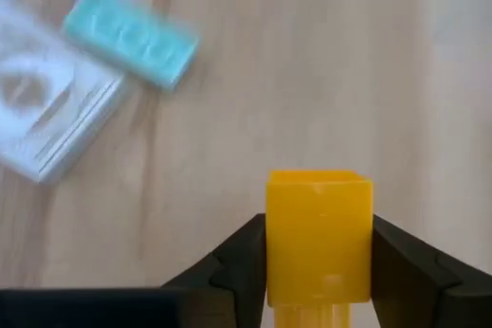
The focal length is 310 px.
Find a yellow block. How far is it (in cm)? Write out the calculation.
Location: (318, 199)
Endpoints: (267, 255), (370, 255)
Size in the image = 370 - 267 = 103 px
Actual size ~ 3.0 cm
Depth = focal length * actual size / size in the image = 310 * 3.0 / 103 = 9.0 cm
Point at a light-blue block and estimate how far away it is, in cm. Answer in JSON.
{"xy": [122, 31], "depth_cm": 17.3}
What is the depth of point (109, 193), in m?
0.169
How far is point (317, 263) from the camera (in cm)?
8.7
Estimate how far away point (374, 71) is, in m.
0.228
